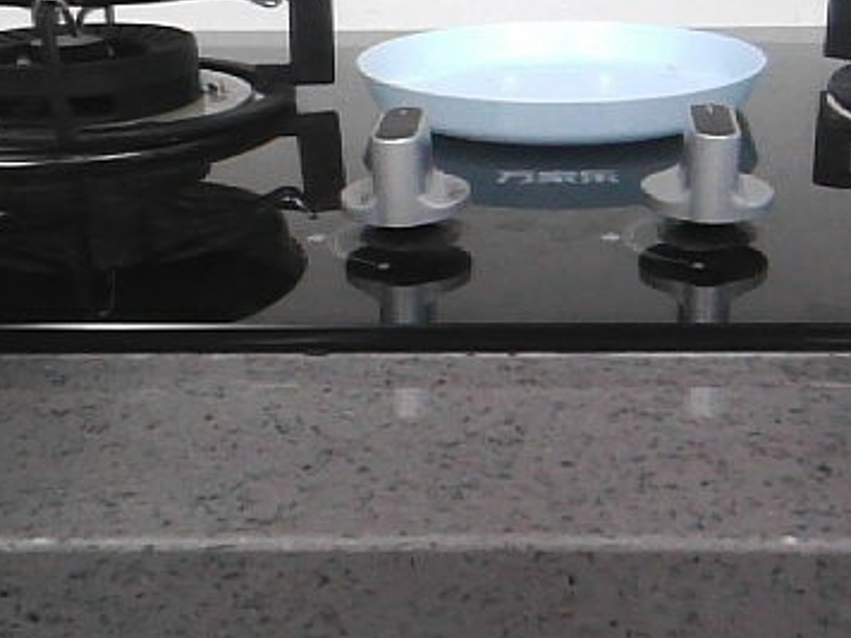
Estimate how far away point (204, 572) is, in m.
0.238
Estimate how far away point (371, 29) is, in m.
0.790
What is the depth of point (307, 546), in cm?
23.5
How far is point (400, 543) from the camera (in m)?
0.235
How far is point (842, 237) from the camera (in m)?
0.832
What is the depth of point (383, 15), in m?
0.787
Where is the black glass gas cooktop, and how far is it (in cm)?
(555, 249), 84.8 cm
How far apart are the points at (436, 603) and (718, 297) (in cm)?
15.8
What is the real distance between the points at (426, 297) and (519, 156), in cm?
12.4
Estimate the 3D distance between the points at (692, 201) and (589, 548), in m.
0.148
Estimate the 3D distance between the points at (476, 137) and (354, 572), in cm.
26.7
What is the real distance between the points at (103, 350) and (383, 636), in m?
0.125
